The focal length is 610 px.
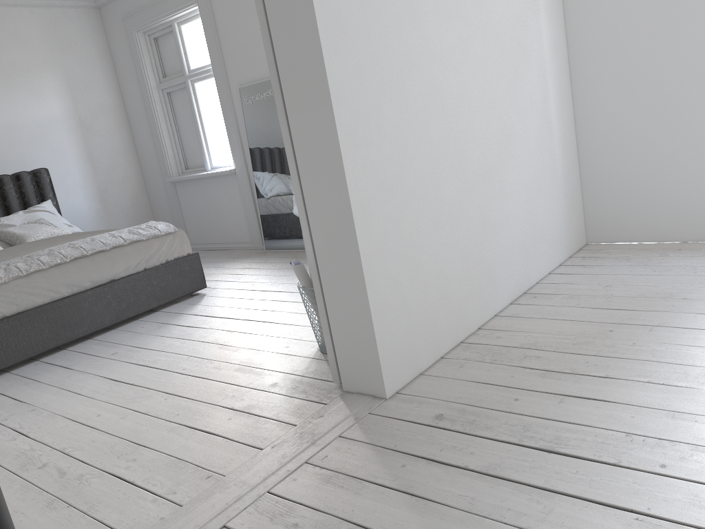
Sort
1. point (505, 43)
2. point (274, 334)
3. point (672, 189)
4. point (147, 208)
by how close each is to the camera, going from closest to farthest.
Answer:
point (505, 43) → point (274, 334) → point (672, 189) → point (147, 208)

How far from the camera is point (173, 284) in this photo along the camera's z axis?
4462 millimetres

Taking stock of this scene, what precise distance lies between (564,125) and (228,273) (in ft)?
9.68

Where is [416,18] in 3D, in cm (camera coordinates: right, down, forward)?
(26, -100, 251)

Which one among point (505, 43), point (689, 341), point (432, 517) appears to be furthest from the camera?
point (505, 43)

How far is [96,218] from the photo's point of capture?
262 inches

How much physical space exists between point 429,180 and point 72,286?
253cm

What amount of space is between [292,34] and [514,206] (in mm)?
1594

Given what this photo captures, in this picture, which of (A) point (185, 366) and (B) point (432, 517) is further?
(A) point (185, 366)

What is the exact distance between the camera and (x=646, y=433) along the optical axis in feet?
6.01

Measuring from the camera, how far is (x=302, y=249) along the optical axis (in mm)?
5562

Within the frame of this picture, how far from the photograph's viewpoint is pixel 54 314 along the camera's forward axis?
3.80 metres

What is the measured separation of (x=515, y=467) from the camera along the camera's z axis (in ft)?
5.87

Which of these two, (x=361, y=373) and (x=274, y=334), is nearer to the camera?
(x=361, y=373)

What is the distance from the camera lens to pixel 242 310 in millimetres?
3998

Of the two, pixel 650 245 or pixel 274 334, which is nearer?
pixel 274 334

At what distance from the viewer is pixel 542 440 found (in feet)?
6.22

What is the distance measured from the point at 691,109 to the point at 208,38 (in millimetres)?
4145

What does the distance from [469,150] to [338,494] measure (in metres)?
1.69

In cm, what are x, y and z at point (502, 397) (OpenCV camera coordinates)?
(54, 49, 221)

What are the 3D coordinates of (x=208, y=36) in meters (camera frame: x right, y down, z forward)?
(-1.34, -2.11, 5.69)

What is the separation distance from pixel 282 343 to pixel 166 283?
1563mm

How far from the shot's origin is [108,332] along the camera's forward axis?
13.4 ft
